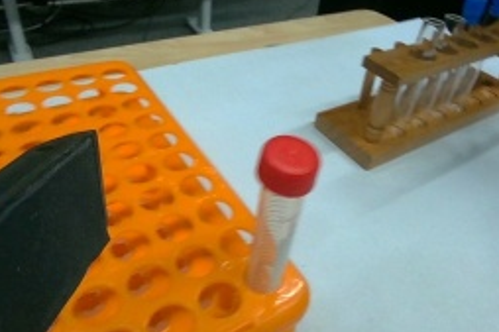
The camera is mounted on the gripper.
The orange rack located at (162, 309) sits, compared with the red cap located at (289, 158), to the left in the photo.
the on-screen vertical direction for getting the orange rack located at (162, 309) to the red cap located at (289, 158) is up
